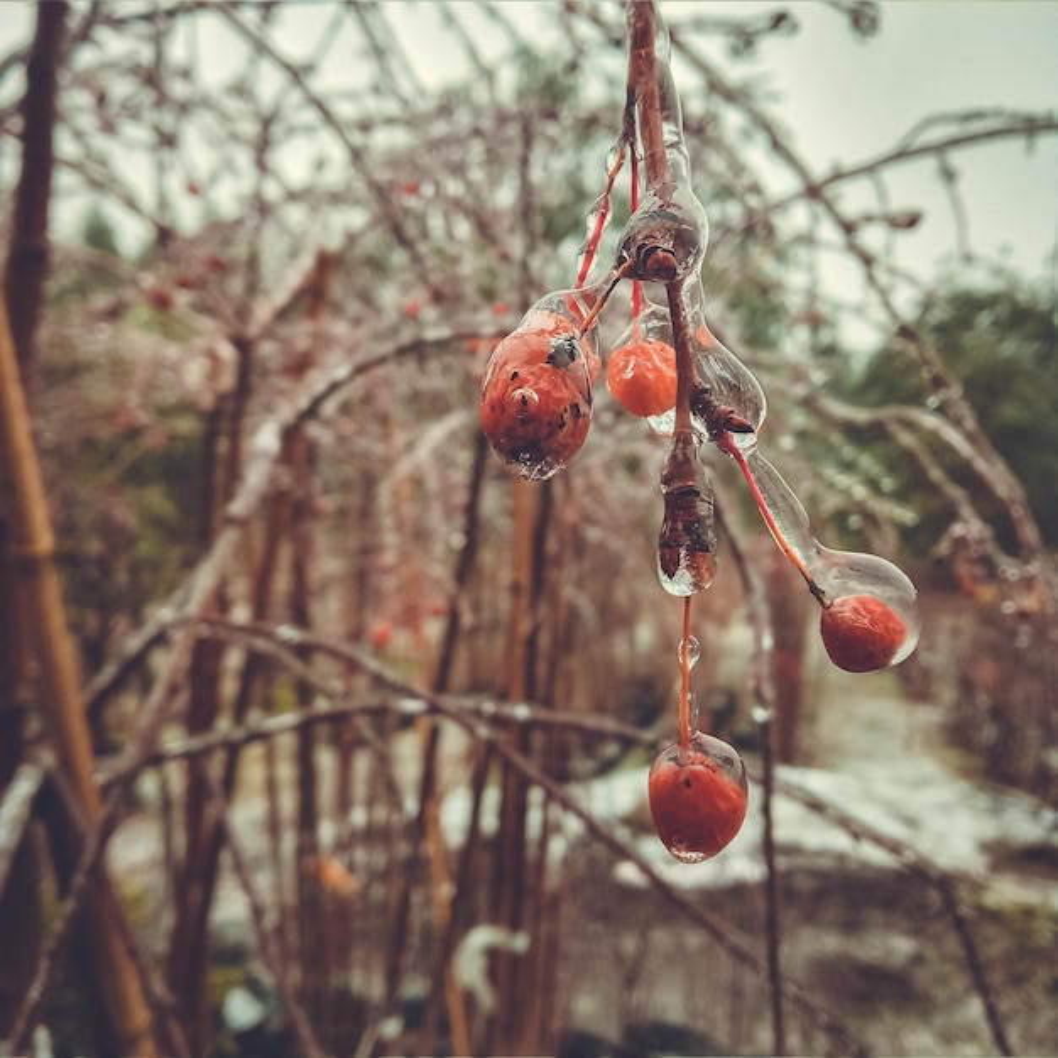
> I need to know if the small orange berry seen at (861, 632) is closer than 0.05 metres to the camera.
No.
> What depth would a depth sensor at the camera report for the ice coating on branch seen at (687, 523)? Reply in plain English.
I'd say 0.088 metres.
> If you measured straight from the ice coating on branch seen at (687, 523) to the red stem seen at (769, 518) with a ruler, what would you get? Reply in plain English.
The distance is about 0.017 metres.
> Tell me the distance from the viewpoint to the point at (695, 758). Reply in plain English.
It's 0.105 metres away.
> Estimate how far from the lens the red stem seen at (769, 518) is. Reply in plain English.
Close to 0.101 metres.
